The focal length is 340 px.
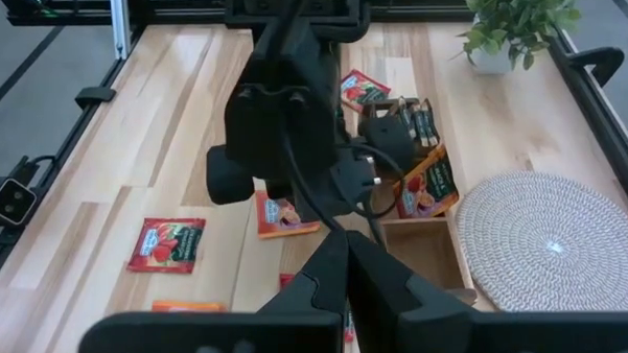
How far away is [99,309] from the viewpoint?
0.343m

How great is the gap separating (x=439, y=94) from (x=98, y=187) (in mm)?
494

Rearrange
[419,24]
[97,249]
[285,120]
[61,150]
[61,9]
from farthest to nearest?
[61,9] → [419,24] → [61,150] → [97,249] → [285,120]

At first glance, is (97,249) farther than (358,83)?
No

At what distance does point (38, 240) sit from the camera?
393mm

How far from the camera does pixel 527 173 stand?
0.413 metres

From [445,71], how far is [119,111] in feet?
1.689

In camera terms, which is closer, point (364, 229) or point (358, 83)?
point (364, 229)

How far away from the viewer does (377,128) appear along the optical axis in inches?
12.41

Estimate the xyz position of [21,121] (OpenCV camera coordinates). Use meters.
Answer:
(-1.541, -0.289, 1.764)

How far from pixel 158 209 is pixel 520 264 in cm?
41.3

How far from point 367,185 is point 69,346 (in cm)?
32.9

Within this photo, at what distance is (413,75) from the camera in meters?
0.541

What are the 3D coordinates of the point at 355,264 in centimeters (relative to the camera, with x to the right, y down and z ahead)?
(1.0, 2.2, 8.5)

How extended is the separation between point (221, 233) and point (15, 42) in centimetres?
276.2

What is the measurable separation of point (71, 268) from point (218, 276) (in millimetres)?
168

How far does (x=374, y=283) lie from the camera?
71mm

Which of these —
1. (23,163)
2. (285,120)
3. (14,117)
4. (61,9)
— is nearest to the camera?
(285,120)

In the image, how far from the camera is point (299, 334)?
0.117ft

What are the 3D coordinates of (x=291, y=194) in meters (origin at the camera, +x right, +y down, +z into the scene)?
(-0.020, 0.016, 0.294)

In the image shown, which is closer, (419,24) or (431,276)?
(431,276)

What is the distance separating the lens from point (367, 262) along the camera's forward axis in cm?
8.1

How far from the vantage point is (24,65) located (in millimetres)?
2053
